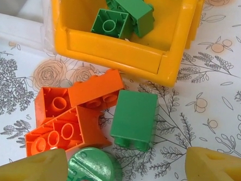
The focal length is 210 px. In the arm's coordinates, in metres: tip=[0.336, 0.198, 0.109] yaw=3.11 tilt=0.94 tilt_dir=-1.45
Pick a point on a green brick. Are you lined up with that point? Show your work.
Green brick: pixel (135, 118)
Going straight down, the gripper lands at: (149, 171)
Offset right in the image: about -0.004 m
Offset up in the image: about 0.036 m
Image right, in the arm's axes = (cos(yaw), sin(yaw)) = (cos(3.11), sin(3.11)) = (-1.000, 0.032)
Image up, in the arm's axes = (-sin(yaw), cos(yaw)) = (-0.032, -1.000)
Move = offset right * image right + offset up * image up = -0.004 * (-1.000, 0.032) + 0.036 * (-0.032, -1.000) = (0.003, -0.036) m
New position = tip + move = (0.336, 0.198) + (0.003, -0.036) = (0.339, 0.162) m
Length of the move = sqrt(0.003^2 + (-0.036)^2) = 0.036 m
Lined up (within 0.02 m)? 0.036 >= 0.02, so no
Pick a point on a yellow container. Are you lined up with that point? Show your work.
Yellow container: pixel (112, 50)
Going straight down, the gripper lands at: (149, 171)
Offset right in the image: about -0.021 m
Offset up in the image: about 0.094 m
Image right, in the arm's axes = (cos(yaw), sin(yaw)) = (cos(3.11), sin(3.11)) = (-1.000, 0.032)
Image up, in the arm's axes = (-sin(yaw), cos(yaw)) = (-0.032, -1.000)
Move = offset right * image right + offset up * image up = -0.021 * (-1.000, 0.032) + 0.094 * (-0.032, -1.000) = (0.018, -0.095) m
New position = tip + move = (0.336, 0.198) + (0.018, -0.095) = (0.354, 0.103) m
Length of the move = sqrt(0.018^2 + (-0.095)^2) = 0.097 m
Lined up (within 0.02 m)? 0.097 >= 0.02, so no
